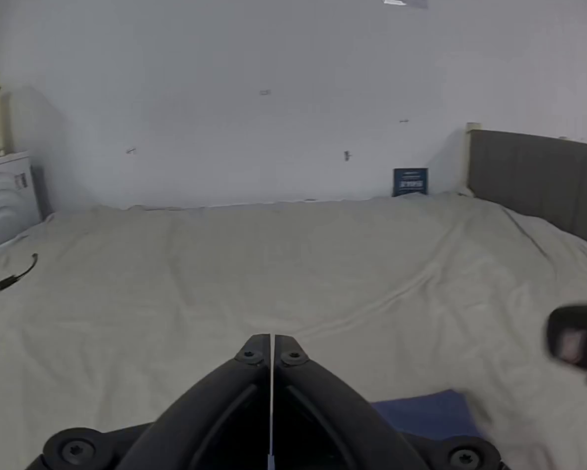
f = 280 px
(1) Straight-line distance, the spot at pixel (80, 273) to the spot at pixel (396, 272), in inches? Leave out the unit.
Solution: 29.0
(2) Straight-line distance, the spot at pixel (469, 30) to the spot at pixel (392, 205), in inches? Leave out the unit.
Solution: 39.7
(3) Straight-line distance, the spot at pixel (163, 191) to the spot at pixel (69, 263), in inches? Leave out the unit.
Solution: 26.0
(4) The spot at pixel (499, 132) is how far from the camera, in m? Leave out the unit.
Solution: 0.872
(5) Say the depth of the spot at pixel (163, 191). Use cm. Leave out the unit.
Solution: 120.1
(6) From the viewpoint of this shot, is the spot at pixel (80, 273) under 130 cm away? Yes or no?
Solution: Yes.
